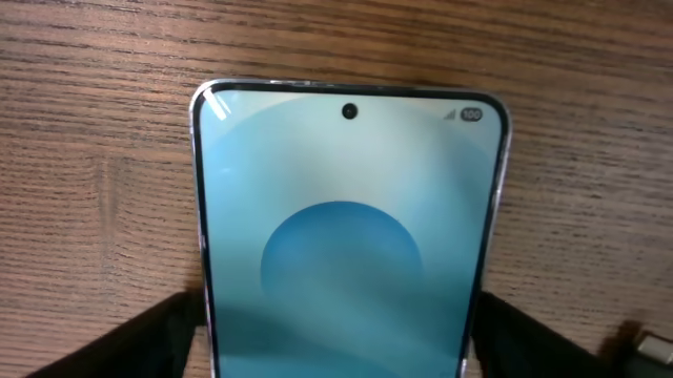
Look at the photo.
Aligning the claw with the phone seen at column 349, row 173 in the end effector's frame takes 0.4 cm to the right and 4.2 cm up.
